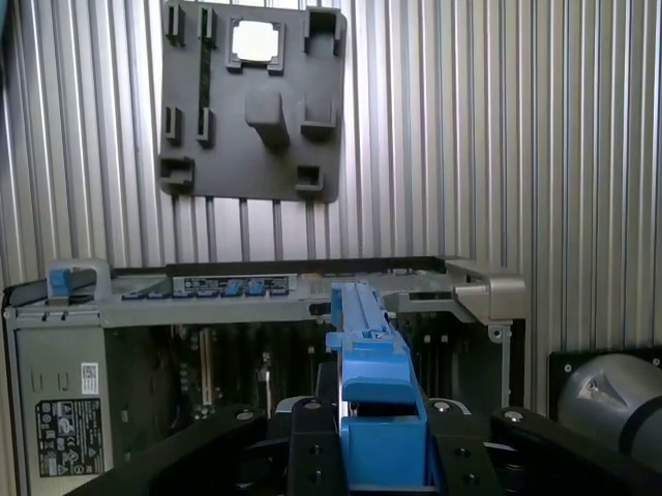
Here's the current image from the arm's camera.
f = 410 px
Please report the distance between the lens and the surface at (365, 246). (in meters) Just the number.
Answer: 0.493
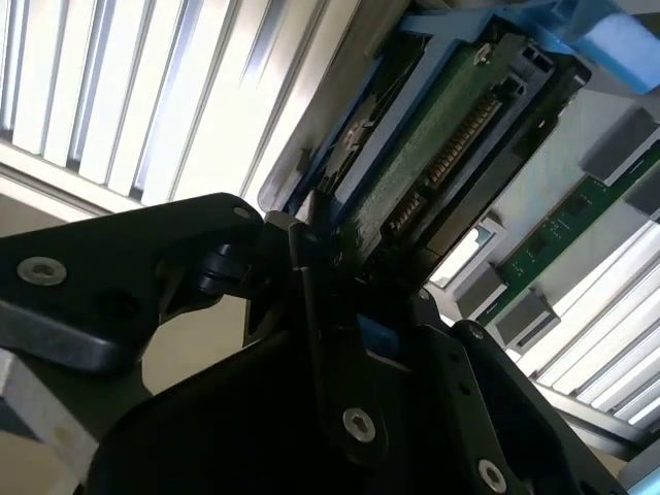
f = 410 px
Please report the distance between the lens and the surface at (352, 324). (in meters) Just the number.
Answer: 0.084
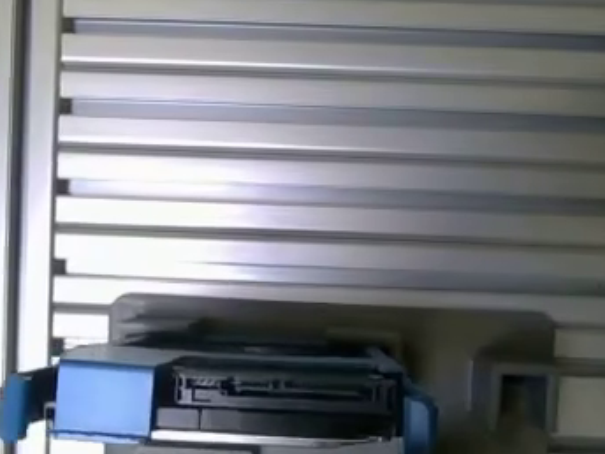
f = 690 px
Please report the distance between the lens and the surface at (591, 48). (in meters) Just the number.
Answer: 0.339
